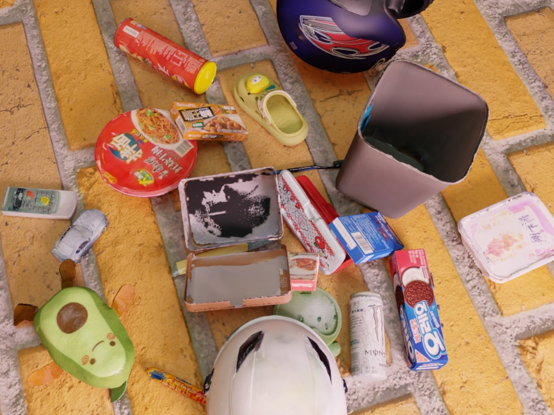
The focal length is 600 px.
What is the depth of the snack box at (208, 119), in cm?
115.6
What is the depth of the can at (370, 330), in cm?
101.8
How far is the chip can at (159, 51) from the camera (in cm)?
123.5
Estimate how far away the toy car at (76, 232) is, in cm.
108.8
